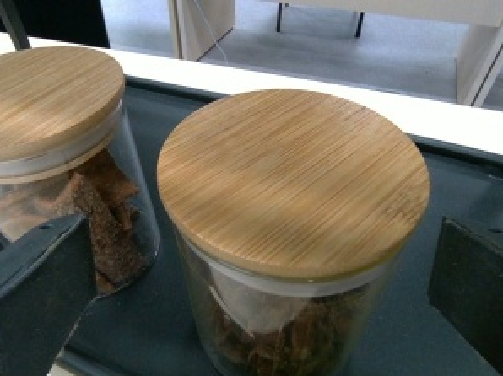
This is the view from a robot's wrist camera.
Query: What gripper opening do I need for the wooden lid at (294,179)?
A: 462 mm
B: 124 mm
C: 240 mm
D: 64 mm
Result: D
Query: depth from camera for the wooden lid at (294,179)
A: 39 mm
B: 89 mm
C: 26 mm
D: 59 mm
Result: B
